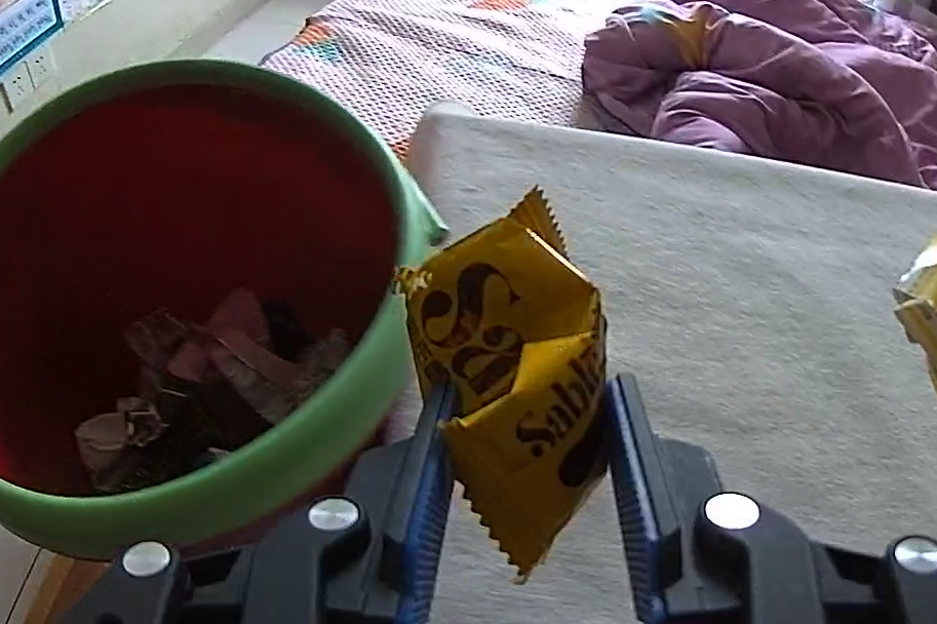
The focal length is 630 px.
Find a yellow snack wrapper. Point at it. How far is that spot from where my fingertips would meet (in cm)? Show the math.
Where the fingertips would meet: at (535, 400), depth ≈ 13.1 cm
Yellow snack wrapper: at (502, 316), depth ≈ 11.5 cm
Forward = object depth − fingertip depth = 11.5 − 13.1 = -1.6 cm
Right of the fingertips ≈ -0.6 cm
Down from the fingertips ≈ -2.0 cm
Straight-line distance = √(forward² + right² + down²) = √((-1.6)² + (-0.6)² + (-2.0)²) = 2.6 cm
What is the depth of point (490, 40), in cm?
113.5
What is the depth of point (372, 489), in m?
0.084
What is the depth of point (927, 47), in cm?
121.7
